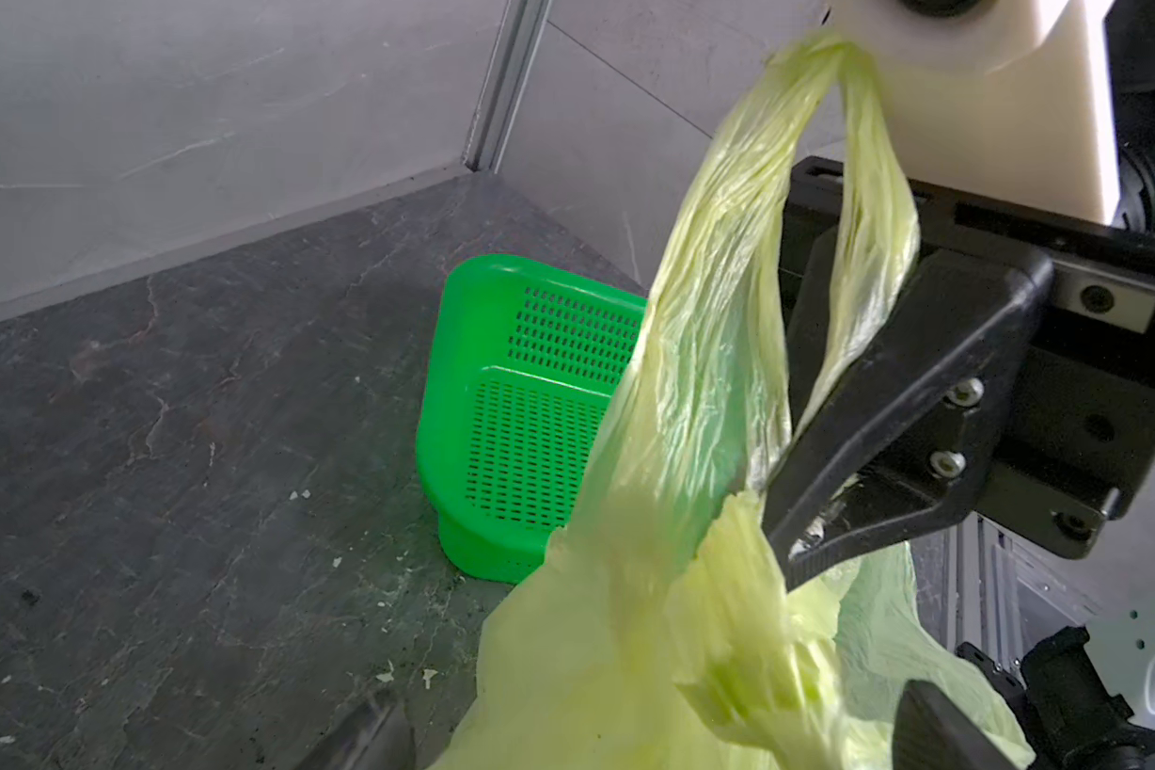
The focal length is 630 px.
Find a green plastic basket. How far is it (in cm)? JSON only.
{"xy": [537, 330], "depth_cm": 56.6}
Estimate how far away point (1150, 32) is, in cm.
15.8
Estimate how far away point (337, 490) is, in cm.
43.1
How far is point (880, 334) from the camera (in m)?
0.122
